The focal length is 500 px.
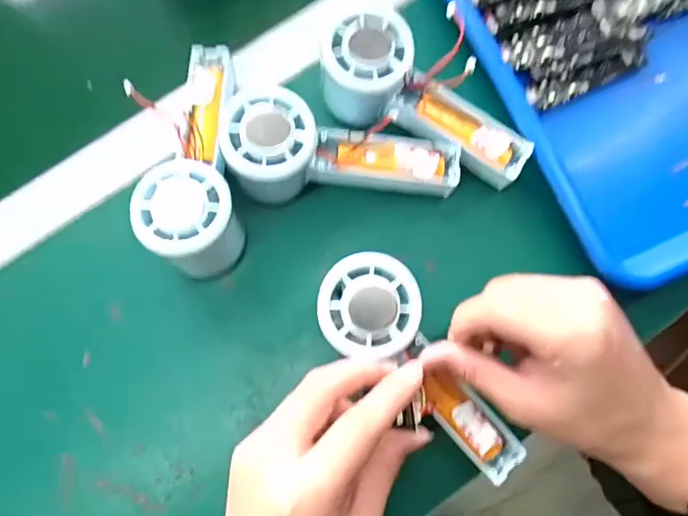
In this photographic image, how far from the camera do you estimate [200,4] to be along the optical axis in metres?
0.423

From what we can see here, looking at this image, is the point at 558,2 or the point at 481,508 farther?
the point at 481,508

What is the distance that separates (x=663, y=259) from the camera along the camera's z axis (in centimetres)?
33.6

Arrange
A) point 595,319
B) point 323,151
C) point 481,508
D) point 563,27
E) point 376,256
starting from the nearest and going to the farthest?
1. point 595,319
2. point 376,256
3. point 323,151
4. point 563,27
5. point 481,508

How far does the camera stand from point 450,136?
0.327 m

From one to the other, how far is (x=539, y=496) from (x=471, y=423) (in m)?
0.221

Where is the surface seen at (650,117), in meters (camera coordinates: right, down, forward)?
(0.216, -0.099, 0.355)

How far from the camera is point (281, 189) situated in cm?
34.2

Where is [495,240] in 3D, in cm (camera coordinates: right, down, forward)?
(10.5, -1.2, 35.0)

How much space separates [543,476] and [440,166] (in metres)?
0.306

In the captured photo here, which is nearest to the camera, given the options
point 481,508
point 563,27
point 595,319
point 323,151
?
point 595,319

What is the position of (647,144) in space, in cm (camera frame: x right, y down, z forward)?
(21.3, -8.0, 35.3)

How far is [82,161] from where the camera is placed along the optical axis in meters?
0.357

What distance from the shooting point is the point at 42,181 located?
0.355 metres

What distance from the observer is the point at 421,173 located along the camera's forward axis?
1.070 feet

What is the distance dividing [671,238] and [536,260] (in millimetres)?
92

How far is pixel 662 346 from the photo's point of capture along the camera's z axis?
0.746m

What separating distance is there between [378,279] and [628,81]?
0.243 metres

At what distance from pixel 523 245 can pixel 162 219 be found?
23.5 cm

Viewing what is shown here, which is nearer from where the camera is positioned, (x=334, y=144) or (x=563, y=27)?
(x=334, y=144)

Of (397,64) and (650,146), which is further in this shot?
(650,146)

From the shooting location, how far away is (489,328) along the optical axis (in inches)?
9.66

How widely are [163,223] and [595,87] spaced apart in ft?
1.013
